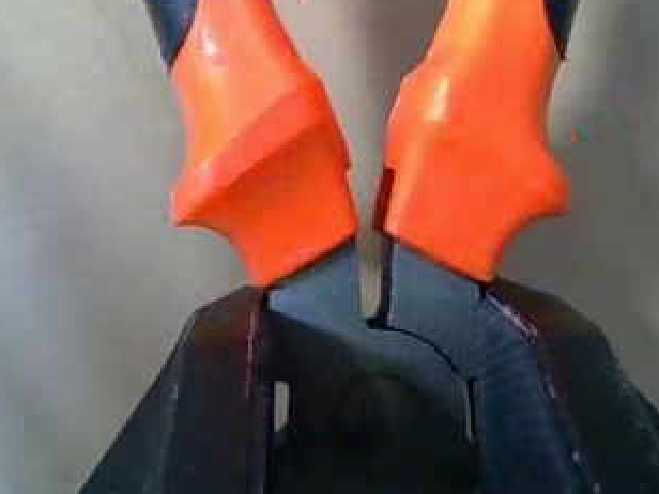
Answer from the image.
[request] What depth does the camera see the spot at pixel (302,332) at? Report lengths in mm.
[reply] 85
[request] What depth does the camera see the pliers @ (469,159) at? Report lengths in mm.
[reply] 84
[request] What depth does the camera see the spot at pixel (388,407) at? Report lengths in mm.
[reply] 86
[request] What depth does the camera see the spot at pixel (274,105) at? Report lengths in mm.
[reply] 81
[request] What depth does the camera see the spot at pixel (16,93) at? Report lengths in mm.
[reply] 125
